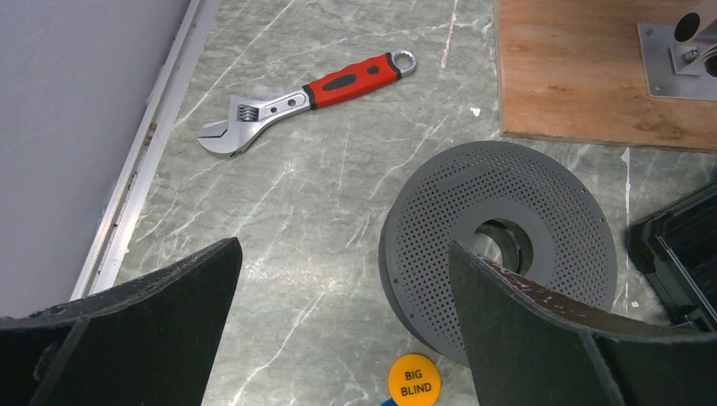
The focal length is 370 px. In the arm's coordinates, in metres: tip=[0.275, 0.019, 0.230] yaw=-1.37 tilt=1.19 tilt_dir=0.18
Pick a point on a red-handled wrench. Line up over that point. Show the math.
Red-handled wrench: pixel (227, 135)
Spot straight below the gripper: (336, 289)
Gap right in the image ≈ -0.119 m
Gap up in the image ≈ 0.154 m
Image right, in the arm's axes = (cos(yaw), sin(yaw)) = (cos(-1.37), sin(-1.37)) = (0.199, -0.980)
Image up, in the arm's axes = (-sin(yaw), cos(yaw)) = (0.980, 0.199)
Move = gap right * image right + gap up * image up = -0.119 * (0.199, -0.980) + 0.154 * (0.980, 0.199) = (0.127, 0.147) m
Goal = tip + move = (0.275, 0.019) + (0.127, 0.147) = (0.402, 0.166) m
Distance to move = sqrt(0.127^2 + 0.147^2) = 0.194 m
Lined up already (within 0.02 m)? 0.194 >= 0.02, so no
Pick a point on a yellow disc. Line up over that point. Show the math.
Yellow disc: pixel (414, 378)
Spot straight below the gripper: (336, 289)
Gap right in the image ≈ 0.075 m
Gap up in the image ≈ -0.079 m
Image right, in the arm's axes = (cos(yaw), sin(yaw)) = (cos(-1.37), sin(-1.37)) = (0.199, -0.980)
Image up, in the arm's axes = (-sin(yaw), cos(yaw)) = (0.980, 0.199)
Move = gap right * image right + gap up * image up = 0.075 * (0.199, -0.980) + (-0.079) * (0.980, 0.199) = (-0.062, -0.089) m
Goal = tip + move = (0.275, 0.019) + (-0.062, -0.089) = (0.213, -0.070) m
Distance to move = sqrt((-0.062)^2 + (-0.089)^2) = 0.108 m
Lined up already (within 0.02 m)? 0.108 >= 0.02, so no
